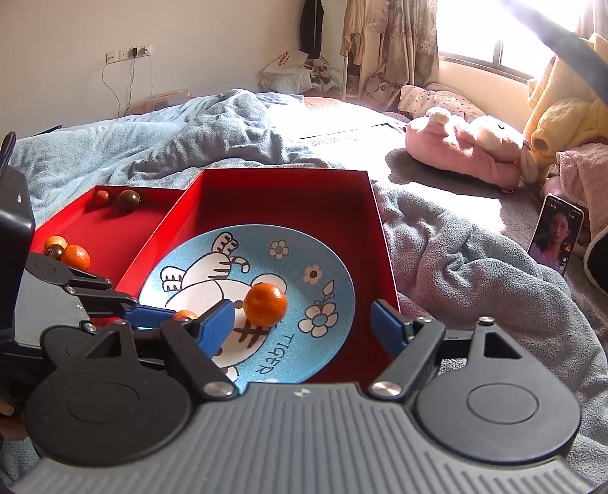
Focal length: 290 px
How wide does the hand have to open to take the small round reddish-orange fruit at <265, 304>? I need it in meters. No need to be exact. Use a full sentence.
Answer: To fit around the small round reddish-orange fruit at <265, 304>, the fingers should spread 0.04 m.
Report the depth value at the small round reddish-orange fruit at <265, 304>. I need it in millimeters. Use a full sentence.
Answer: The small round reddish-orange fruit at <265, 304> has a depth from the camera of 233 mm.
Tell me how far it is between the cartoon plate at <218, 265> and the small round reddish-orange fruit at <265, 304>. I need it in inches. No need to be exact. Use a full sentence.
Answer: The direct distance between the cartoon plate at <218, 265> and the small round reddish-orange fruit at <265, 304> works out to 4 in.
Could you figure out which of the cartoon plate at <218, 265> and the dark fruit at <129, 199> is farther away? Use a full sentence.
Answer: Given the cartoon plate at <218, 265> and the dark fruit at <129, 199>, the farther one from the lens is the dark fruit.
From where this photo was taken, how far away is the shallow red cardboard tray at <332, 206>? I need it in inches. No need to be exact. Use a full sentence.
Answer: From the lens, the shallow red cardboard tray at <332, 206> is about 15 in away.
